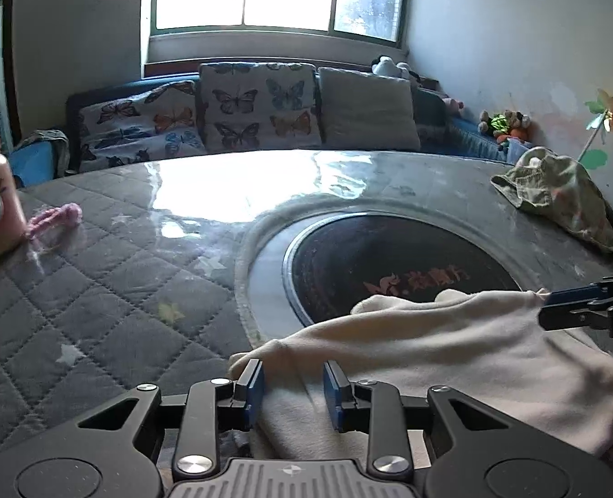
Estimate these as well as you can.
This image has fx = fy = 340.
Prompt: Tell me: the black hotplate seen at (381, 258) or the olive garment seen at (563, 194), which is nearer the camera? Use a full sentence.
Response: In the comparison between the black hotplate seen at (381, 258) and the olive garment seen at (563, 194), the closer to the camera is the black hotplate.

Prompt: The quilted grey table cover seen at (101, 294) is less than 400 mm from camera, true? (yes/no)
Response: Yes

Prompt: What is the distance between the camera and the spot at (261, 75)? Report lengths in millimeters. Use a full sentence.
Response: Seen from the camera, the spot at (261, 75) lies at a depth of 1556 mm.

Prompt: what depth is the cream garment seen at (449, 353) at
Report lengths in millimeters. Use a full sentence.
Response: The depth of the cream garment seen at (449, 353) is 181 mm.

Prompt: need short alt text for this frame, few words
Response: Gripper facing crumpled fabric on a table, sofa behind

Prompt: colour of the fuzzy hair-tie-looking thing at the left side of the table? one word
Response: Pink

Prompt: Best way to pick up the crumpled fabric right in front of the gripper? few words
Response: Pinch a raised fold and lift gently

